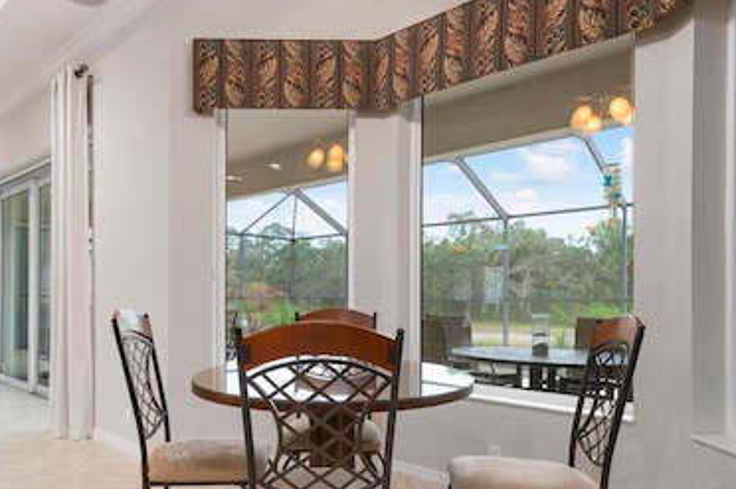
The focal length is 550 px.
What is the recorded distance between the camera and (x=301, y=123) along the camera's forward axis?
365 cm

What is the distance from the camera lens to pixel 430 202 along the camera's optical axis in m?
3.44

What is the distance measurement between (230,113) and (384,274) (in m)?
1.41

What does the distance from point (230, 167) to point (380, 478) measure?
248 centimetres

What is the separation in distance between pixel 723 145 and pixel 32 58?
4794 millimetres

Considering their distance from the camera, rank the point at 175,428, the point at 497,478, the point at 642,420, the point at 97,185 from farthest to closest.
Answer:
the point at 97,185, the point at 175,428, the point at 642,420, the point at 497,478

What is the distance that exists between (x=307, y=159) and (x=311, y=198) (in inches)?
10.3

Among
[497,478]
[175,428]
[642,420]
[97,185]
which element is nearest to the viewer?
[497,478]

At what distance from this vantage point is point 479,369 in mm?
3239

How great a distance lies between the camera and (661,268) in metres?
2.44

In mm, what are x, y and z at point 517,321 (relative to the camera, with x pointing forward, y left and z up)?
(3290, -864, -466)

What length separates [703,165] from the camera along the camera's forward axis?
2.35 meters

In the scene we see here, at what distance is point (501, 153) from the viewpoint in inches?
133

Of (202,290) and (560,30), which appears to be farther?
(202,290)

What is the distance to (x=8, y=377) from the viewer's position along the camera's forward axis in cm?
602

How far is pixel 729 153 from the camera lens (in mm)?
2350

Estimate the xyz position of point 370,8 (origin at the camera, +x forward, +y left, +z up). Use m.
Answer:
(3.48, 0.00, 1.41)

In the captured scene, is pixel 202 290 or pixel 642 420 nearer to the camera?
pixel 642 420

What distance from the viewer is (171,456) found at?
187 cm

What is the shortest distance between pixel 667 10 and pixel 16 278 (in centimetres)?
650

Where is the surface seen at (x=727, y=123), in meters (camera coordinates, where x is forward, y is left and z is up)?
(2.37, -1.42, 0.47)

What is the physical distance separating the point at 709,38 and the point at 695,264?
2.94ft
